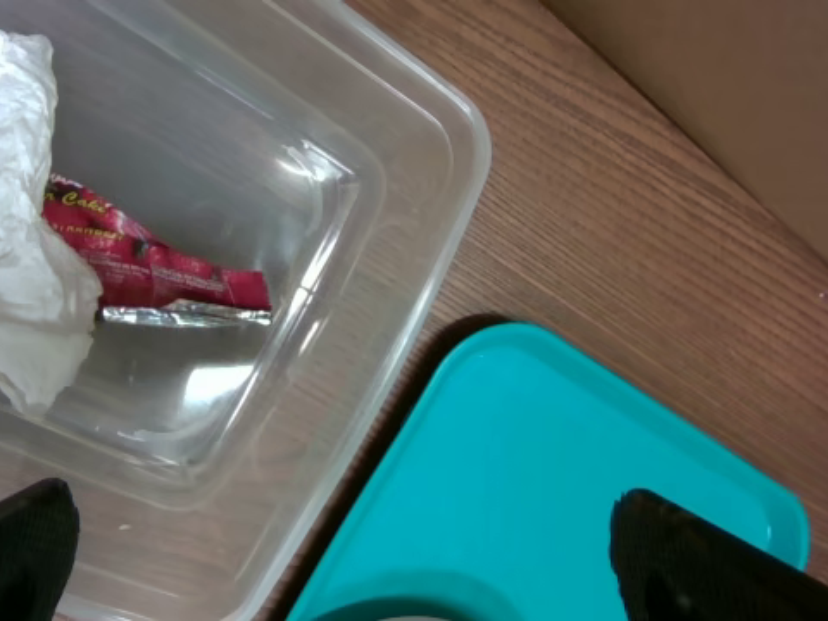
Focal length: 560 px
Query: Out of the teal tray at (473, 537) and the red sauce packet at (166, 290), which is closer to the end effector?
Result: Between the teal tray at (473, 537) and the red sauce packet at (166, 290), the end effector is closest to the red sauce packet.
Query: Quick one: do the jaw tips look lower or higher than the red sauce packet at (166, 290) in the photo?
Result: The jaw tips are lower in the photo.
